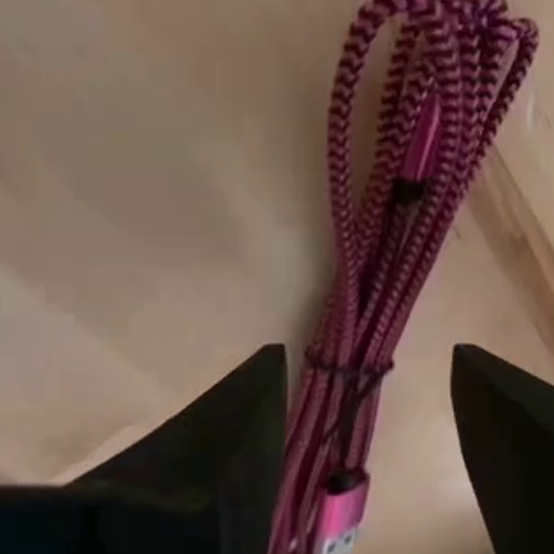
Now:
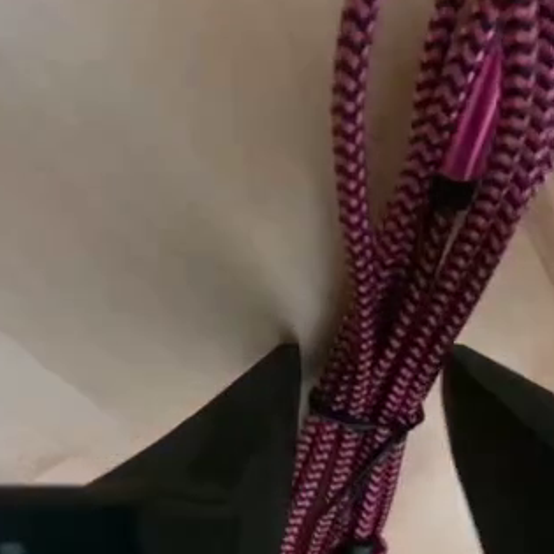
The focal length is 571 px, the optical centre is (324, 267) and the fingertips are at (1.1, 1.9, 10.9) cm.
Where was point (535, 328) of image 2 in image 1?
[488, 293]
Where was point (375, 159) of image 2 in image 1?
[360, 164]
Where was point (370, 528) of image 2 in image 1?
[355, 460]
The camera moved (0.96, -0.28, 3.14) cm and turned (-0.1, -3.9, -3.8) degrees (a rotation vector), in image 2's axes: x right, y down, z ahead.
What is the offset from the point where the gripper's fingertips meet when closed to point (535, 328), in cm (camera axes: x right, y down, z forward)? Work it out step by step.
Match in image 1: (488, 293)
Lens distortion: small
Corrected for the turn = (488, 293) rotated by (0.1, 3.9, 3.8) degrees = (529, 305)
Shift in y = 305 - 328 = -23 px
Pixels from centre = 305 - 267 = 38 px
Depth = (focal length · move down - pixels from centre · move ahead) / shift = (571 · (-0.28) - 38 · 3.14) / (-23) = (-159.88 - 119.32) / (-23) = -279.2 / (-23) = 12.1 cm
Right of the camera = (x - centre x) · depth / focal length = (535 - 324) · 12.1 / 571 = 4.5 cm
Down from the camera = (y - centre y) · depth / focal length = (328 - 267) · 12.1 / 571 = 1.3 cm
From the fingertips = (right, down, depth) - fingertips = (4.5, 1.3, 12.1) - (1.1, 1.9, 10.9) = (3.4, -0.6, 1.2) cm
If I closed now, would that point be between the fingertips? maybe
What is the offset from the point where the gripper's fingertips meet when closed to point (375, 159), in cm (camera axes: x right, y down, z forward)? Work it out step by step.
Match in image 1: (360, 164)
Lens distortion: small
Corrected for the turn = (360, 164) rotated by (0.1, 3.9, 3.8) degrees = (406, 166)
Shift in x = 406 - 375 = 31 px
Pixels from centre = 406 - 324 = 82 px
Depth = (focal length · move right - pixels from centre · move ahead) / shift = (571 · 0.96 - 82 · 3.14) / 31 = (548.16 - 257.48) / 31 = 290.68 / 31 = 9.4 cm
Right of the camera = (x - centre x) · depth / focal length = (375 - 324) · 9.4 / 571 = 0.8 cm
Down from the camera = (y - centre y) · depth / focal length = (159 - 267) · 9.4 / 571 = -1.8 cm
From the fingertips = (right, down, depth) - fingertips = (0.8, -1.8, 9.4) - (1.1, 1.9, 10.9) = (-0.3, -3.7, -1.5) cm
If I closed now, would that point be between the fingertips? no
